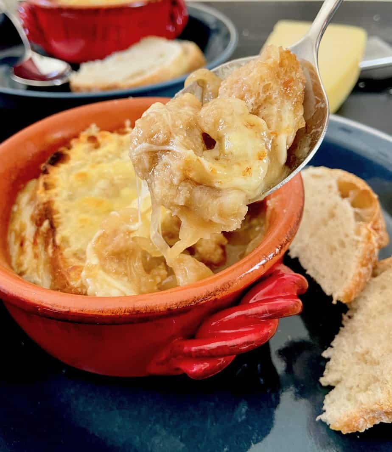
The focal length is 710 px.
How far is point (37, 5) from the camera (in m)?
0.499
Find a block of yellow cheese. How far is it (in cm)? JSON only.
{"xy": [330, 55], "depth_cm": 48.5}
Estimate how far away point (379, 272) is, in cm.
33.0
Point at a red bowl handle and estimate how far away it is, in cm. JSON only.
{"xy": [235, 327], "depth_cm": 26.6}
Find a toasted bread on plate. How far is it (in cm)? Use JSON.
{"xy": [339, 232], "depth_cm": 34.5}
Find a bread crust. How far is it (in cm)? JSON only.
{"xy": [364, 229], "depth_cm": 32.9}
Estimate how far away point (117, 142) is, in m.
0.352
